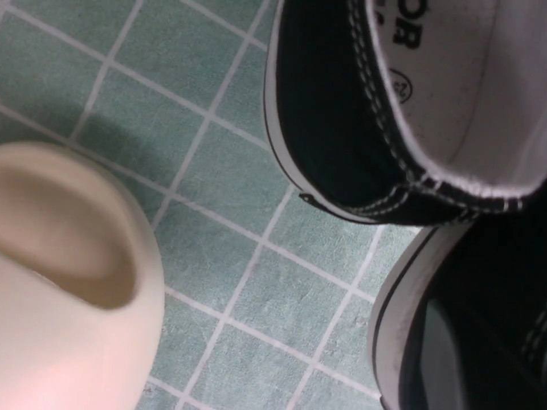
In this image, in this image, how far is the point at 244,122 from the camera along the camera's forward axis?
236mm

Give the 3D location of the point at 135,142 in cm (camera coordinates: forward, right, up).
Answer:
(22.8, -6.2, 2.8)

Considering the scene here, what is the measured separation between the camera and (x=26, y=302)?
0.176 m

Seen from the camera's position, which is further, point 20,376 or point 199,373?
point 199,373

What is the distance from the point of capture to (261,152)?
9.36 inches

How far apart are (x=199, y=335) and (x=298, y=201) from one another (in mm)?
77

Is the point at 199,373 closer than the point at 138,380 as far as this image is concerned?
No

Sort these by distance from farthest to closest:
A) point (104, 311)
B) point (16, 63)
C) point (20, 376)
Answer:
point (16, 63) > point (104, 311) > point (20, 376)

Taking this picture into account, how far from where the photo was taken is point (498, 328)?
0.320 ft

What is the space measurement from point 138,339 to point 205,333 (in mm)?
41

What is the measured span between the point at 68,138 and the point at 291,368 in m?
0.147

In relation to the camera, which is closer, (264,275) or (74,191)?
(74,191)

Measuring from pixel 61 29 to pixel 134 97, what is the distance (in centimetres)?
4.2

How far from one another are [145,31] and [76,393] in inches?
6.00

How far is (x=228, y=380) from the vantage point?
24.0 centimetres

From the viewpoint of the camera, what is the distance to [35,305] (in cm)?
17.7

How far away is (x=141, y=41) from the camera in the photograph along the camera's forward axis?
8.95 inches

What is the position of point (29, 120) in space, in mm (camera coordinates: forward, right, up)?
(221, -106, 37)

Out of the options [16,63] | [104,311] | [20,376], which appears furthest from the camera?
[16,63]

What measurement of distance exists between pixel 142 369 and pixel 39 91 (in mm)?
127

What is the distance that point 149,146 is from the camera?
0.753ft

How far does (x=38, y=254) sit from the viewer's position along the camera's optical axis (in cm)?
20.9

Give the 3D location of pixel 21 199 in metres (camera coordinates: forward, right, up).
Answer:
(0.207, -0.103, 0.002)
